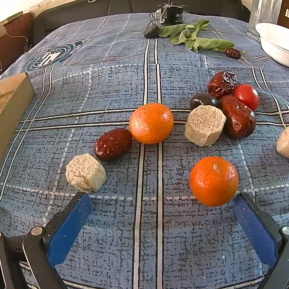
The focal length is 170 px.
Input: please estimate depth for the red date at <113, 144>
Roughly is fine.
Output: Estimated at 5 in.
